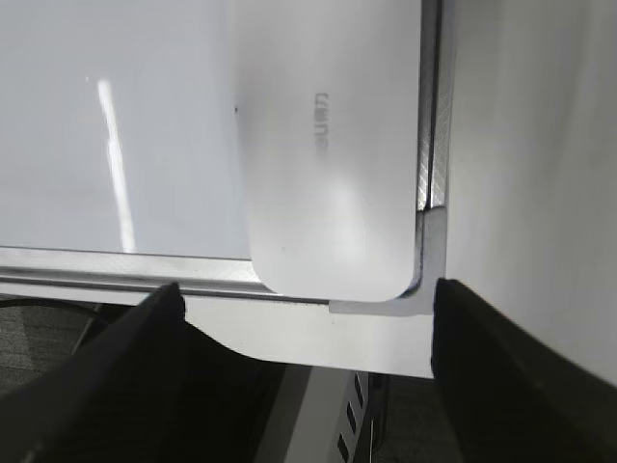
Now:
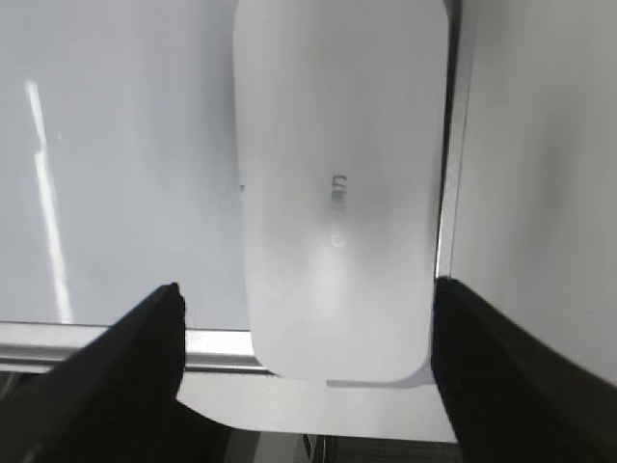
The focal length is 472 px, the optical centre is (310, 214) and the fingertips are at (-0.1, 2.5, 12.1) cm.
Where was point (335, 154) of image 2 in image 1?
[317, 69]
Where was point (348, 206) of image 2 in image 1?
[331, 124]
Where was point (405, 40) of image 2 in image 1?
out of view
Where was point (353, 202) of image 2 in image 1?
[335, 120]
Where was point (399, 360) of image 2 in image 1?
[388, 280]
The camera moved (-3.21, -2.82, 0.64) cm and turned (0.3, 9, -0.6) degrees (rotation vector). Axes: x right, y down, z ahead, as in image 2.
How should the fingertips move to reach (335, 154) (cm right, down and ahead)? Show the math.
In image 1: (317, 69)
Lens distortion: small
With the camera's turn undone = (317, 69) rotated by (-0.3, -9, 0.6) degrees = (244, 70)
Shift in x = 244 - 335 = -91 px
Pixels from centre = 244 - 310 = -66 px
Depth = (focal length * move right - pixels from centre * move ahead) / shift = (472 * (-3.21) - (-66) * 0.64) / (-91) = (-1515.12 - (-42.24)) / (-91) = -1472.88 / (-91) = 16.2 cm
Right of the camera = (x - centre x) * depth / focal length = (335 - 310) * 16.2 / 472 = 0.9 cm
Down from the camera = (y - centre y) * depth / focal length = (154 - 214) * 16.2 / 472 = -2.1 cm
Offset = (right, down, depth) - fingertips = (0.9, -2.1, 16.2) - (-0.1, 2.5, 12.1) = (1.0, -4.6, 4.1) cm
Between the fingers? no
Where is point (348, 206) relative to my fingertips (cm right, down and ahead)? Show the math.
In image 1: (331, 124)
Lens distortion: small
With the camera's turn undone = (331, 124) rotated by (-0.3, -9, 0.6) degrees = (258, 126)
Shift in x = 258 - 348 = -90 px
Pixels from centre = 258 - 310 = -52 px
Depth = (focal length * move right - pixels from centre * move ahead) / shift = (472 * (-3.21) - (-52) * 0.64) / (-90) = (-1515.12 - (-33.28)) / (-90) = -1481.84 / (-90) = 16.5 cm
Right of the camera = (x - centre x) * depth / focal length = (348 - 310) * 16.5 / 472 = 1.3 cm
Down from the camera = (y - centre y) * depth / focal length = (206 - 214) * 16.5 / 472 = -0.3 cm
Offset = (right, down, depth) - fingertips = (1.3, -0.3, 16.5) - (-0.1, 2.5, 12.1) = (1.4, -2.8, 4.4) cm
Between the fingers? no
